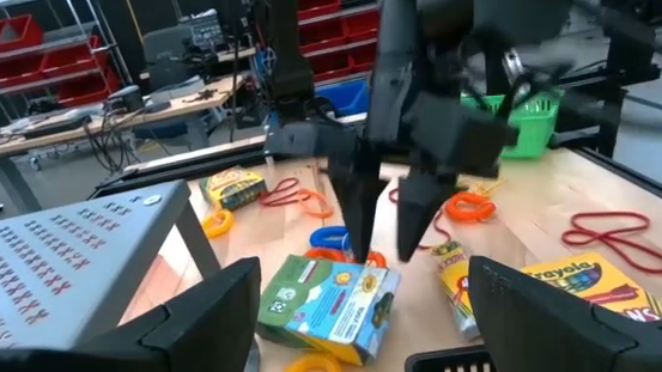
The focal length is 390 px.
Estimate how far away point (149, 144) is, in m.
2.27
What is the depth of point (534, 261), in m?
0.34
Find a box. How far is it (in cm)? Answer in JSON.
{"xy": [327, 297], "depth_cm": 30.2}
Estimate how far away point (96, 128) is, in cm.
176.4
